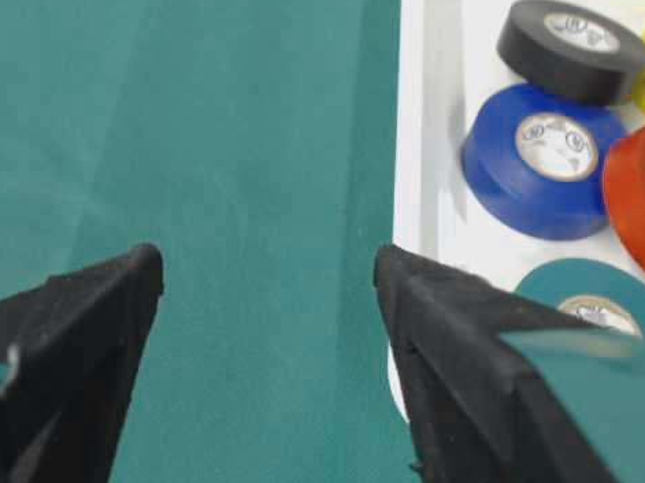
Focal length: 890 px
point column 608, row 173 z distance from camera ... 38 cm
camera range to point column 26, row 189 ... 36 cm
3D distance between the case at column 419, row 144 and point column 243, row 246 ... 8 cm
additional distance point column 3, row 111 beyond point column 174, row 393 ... 5 cm
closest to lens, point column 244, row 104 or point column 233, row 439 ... point column 233, row 439
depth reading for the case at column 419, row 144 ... 35 cm
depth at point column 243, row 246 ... 37 cm
